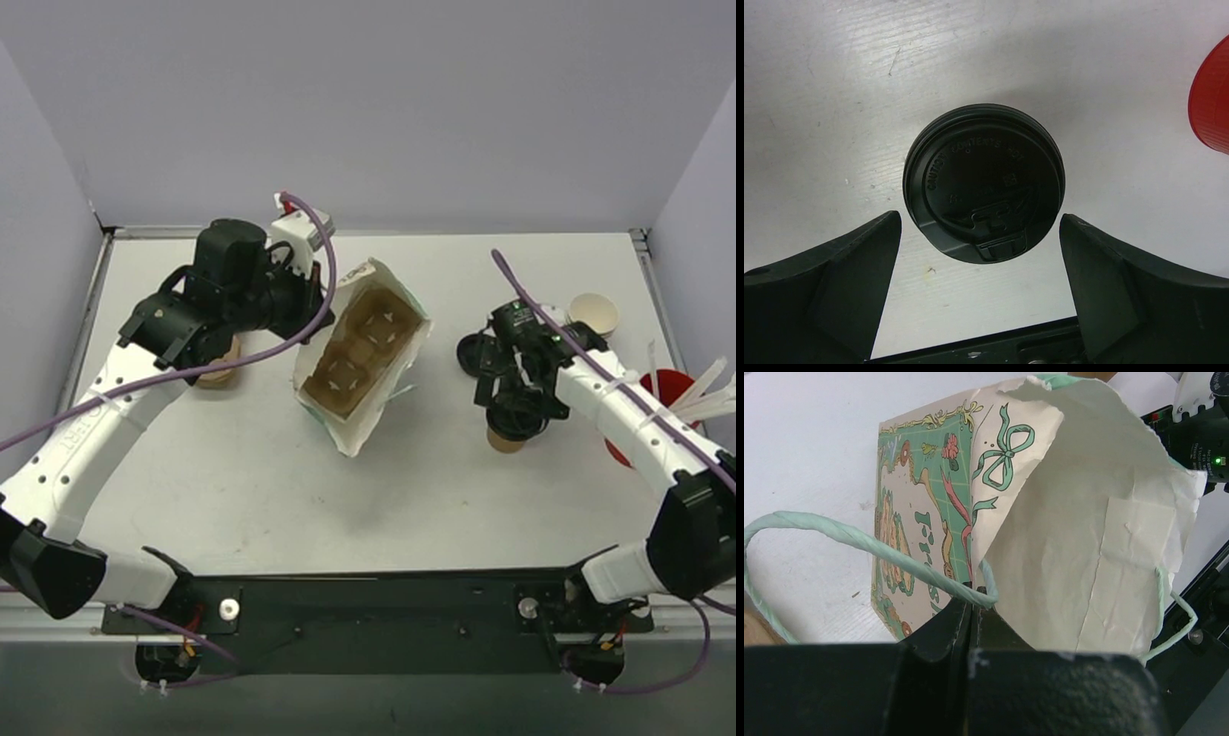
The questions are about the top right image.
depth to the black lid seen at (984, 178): 15.1 cm
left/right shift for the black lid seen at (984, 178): Right 0.3 cm
